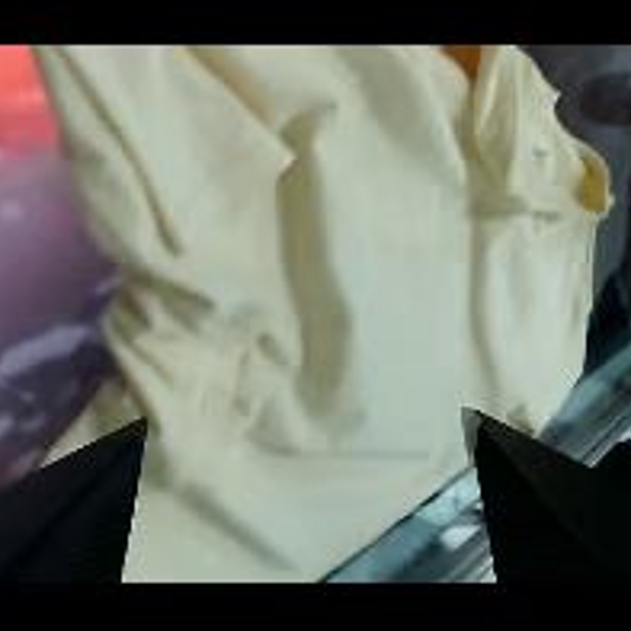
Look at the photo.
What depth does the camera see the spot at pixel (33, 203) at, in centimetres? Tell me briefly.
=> Along the camera's viewing axis, the spot at pixel (33, 203) is 29.0 centimetres out.
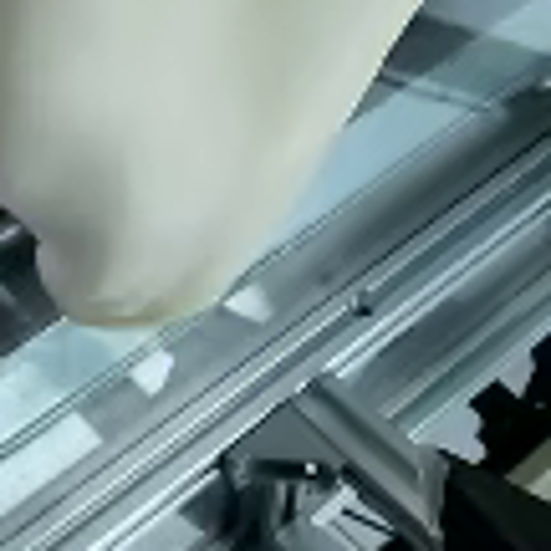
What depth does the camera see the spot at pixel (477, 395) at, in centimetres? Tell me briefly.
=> Along the camera's viewing axis, the spot at pixel (477, 395) is 59.1 centimetres out.
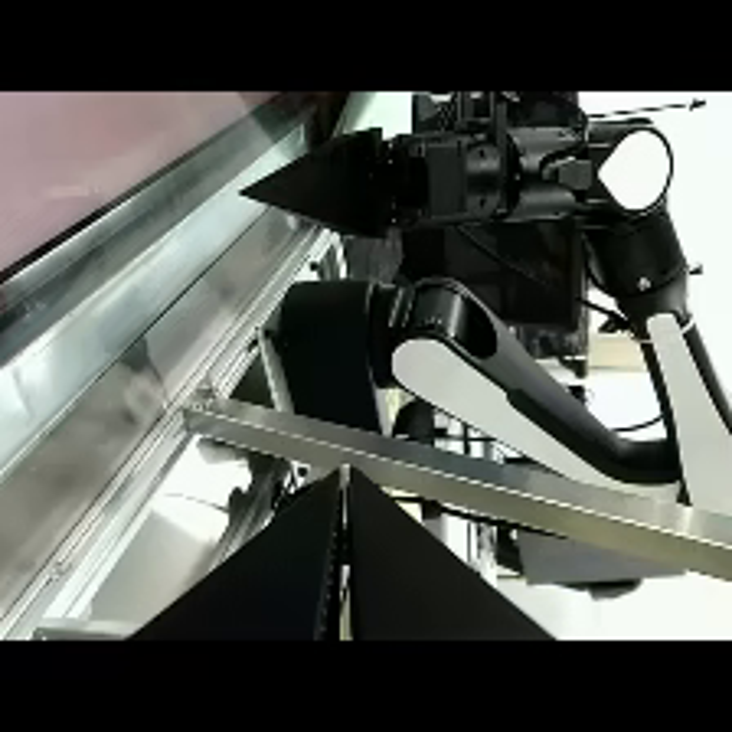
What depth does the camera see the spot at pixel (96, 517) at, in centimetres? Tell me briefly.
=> Along the camera's viewing axis, the spot at pixel (96, 517) is 39.9 centimetres out.
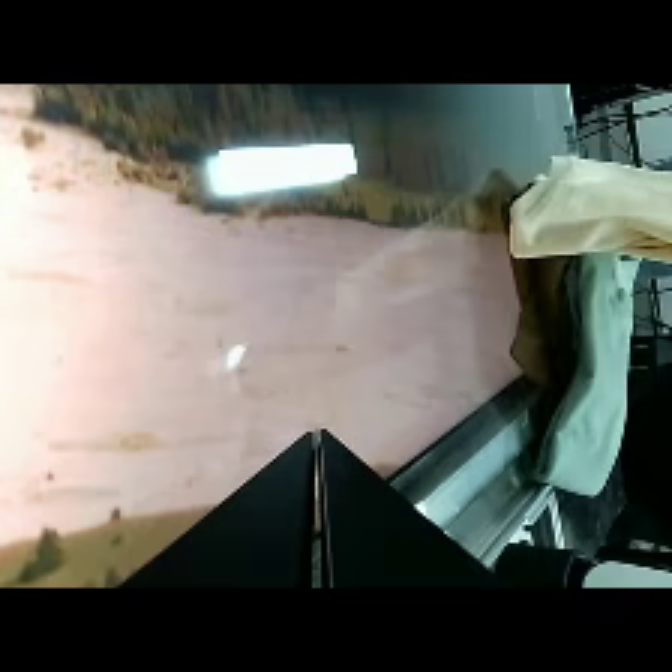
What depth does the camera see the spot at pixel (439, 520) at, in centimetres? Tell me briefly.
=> Along the camera's viewing axis, the spot at pixel (439, 520) is 66.9 centimetres out.
